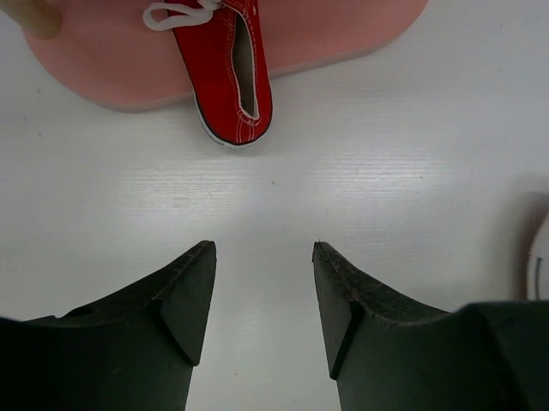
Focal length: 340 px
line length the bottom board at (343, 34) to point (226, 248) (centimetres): 24
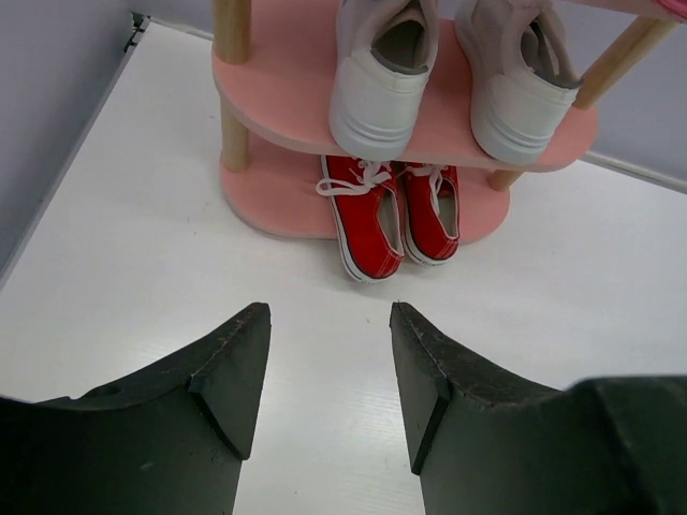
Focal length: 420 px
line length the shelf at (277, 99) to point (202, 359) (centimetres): 31
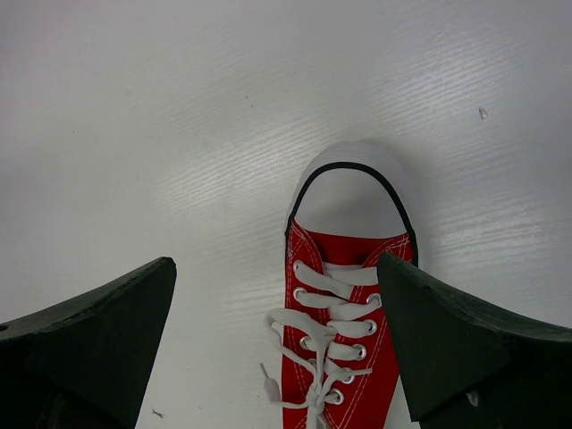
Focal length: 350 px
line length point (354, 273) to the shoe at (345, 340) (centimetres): 4
